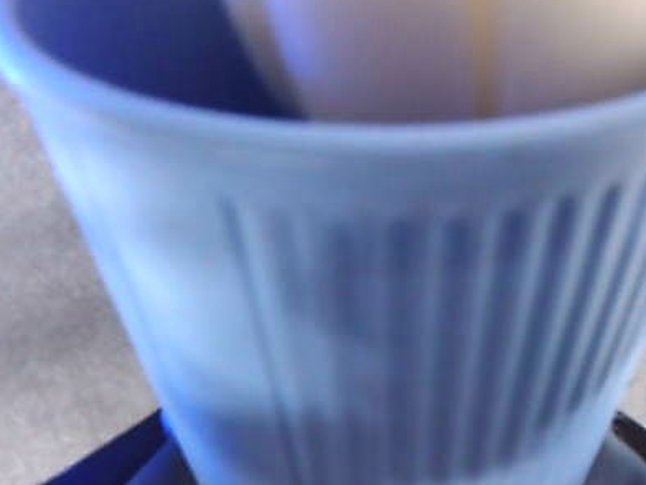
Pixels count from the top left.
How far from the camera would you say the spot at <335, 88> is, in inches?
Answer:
4.2 inches.
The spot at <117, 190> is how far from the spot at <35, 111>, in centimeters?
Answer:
Close to 1.1 centimeters.
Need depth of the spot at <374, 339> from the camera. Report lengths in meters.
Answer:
The camera is 0.070 meters from the spot at <374, 339>.
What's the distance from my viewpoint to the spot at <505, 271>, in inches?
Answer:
About 2.6 inches from the camera.
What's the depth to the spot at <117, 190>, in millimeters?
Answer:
The camera is 69 millimeters from the spot at <117, 190>.
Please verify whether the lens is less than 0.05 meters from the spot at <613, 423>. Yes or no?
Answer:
no
